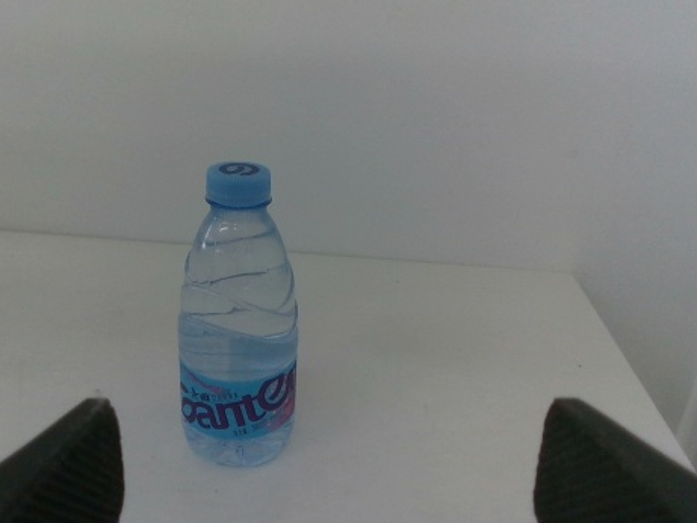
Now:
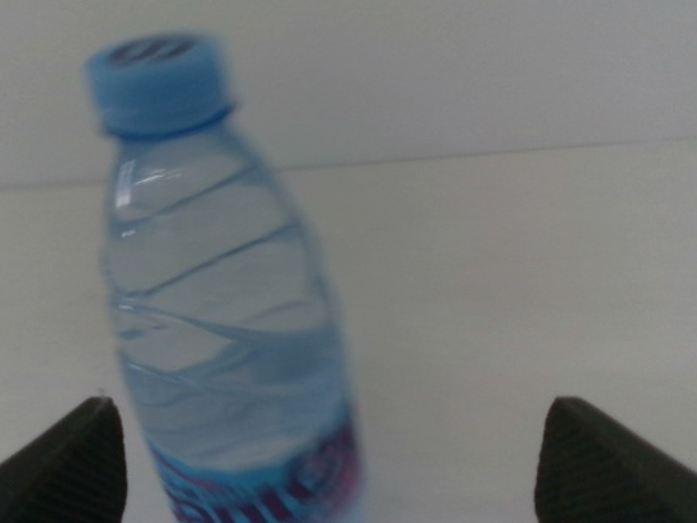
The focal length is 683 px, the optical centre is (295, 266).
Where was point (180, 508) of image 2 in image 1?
[194, 408]
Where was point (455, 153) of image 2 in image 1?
[384, 255]
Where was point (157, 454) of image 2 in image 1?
[186, 369]
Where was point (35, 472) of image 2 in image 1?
on the gripper
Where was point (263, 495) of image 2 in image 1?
[245, 399]
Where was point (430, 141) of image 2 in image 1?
[367, 243]
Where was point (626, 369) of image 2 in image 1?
[462, 394]
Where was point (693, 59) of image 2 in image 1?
[544, 218]
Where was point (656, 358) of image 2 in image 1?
[481, 391]
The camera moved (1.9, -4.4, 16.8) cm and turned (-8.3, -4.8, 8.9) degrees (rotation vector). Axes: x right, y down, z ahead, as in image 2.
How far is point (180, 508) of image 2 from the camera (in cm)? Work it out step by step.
Match in image 1: (194, 408)
Lens distortion: small
With the camera's turn undone = (194, 408) rotated by (8.3, 4.8, -8.9) degrees = (268, 316)
Shift in y = 316 − 508 = -192 px
Pixels from centre = 316 − 266 = 50 px
Depth = (focal length × move down − pixels from centre × move ahead) ÷ shift = (683 × (-4.4) − 50 × 16.8) ÷ (-192) = (-3005.2 − 840) ÷ (-192) = -3845.2 ÷ (-192) = 20.0 cm
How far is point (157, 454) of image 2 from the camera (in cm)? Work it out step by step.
Match in image 1: (186, 369)
Lens distortion: small
With the camera's turn undone = (186, 369) rotated by (8.3, 4.8, -8.9) degrees = (254, 280)
Shift in y = 280 − 454 = -174 px
Pixels from centre = 280 − 266 = 14 px
Depth = (focal length × move down − pixels from centre × move ahead) ÷ shift = (683 × (-4.4) − 14 × 16.8) ÷ (-174) = (-3005.2 − 235.2) ÷ (-174) = -3240.4 ÷ (-174) = 18.6 cm
